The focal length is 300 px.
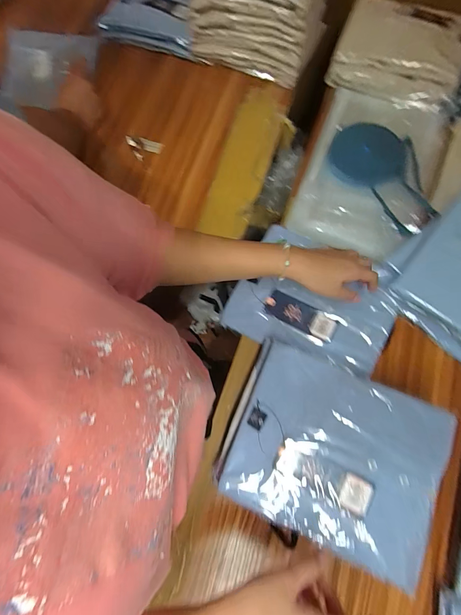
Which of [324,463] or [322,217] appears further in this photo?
[322,217]

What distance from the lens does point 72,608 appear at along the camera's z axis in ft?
0.543

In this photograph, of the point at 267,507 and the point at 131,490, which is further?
the point at 267,507

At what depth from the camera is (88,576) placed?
174 mm

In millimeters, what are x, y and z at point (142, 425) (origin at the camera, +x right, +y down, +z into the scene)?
(-59, 79, 199)

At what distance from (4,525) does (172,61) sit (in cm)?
93.4

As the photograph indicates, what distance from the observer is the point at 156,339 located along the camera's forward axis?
21.7 centimetres

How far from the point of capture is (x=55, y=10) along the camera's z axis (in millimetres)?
927

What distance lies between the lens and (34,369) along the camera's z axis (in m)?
0.149

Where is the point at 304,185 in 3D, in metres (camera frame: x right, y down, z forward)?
(0.146, -0.243, 0.589)

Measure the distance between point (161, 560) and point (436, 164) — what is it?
747mm

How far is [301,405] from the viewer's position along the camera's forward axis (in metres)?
0.408

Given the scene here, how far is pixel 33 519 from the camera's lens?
0.158 metres

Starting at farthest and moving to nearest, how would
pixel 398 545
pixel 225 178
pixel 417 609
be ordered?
pixel 225 178
pixel 417 609
pixel 398 545

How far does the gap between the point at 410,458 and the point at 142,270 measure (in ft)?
1.301

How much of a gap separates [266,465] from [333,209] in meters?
0.459

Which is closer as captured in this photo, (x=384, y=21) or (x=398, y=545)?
(x=398, y=545)

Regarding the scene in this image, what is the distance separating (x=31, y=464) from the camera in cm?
15.8

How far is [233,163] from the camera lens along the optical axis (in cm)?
62.1

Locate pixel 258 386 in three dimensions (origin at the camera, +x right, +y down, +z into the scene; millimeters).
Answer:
(41, 114, 429)

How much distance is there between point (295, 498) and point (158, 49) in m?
0.980

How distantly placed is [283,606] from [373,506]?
152mm

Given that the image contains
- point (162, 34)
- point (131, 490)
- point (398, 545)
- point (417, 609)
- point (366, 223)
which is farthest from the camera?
point (162, 34)
